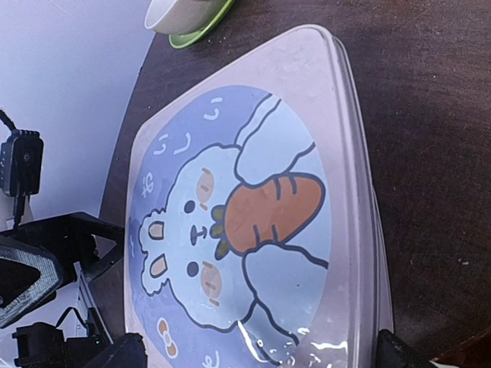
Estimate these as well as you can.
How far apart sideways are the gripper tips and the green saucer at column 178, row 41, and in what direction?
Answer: left by 99 mm
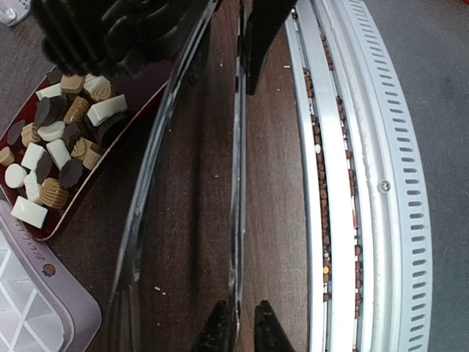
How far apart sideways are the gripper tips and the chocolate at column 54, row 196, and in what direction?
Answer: left by 176 mm
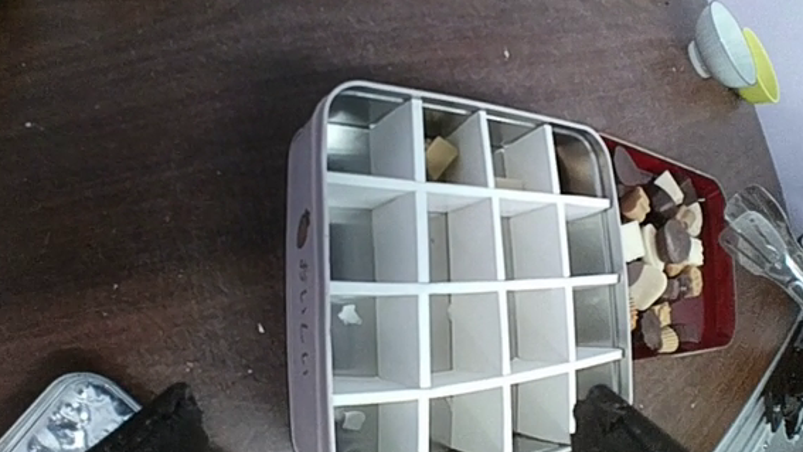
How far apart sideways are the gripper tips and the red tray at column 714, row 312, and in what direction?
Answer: right by 320 mm
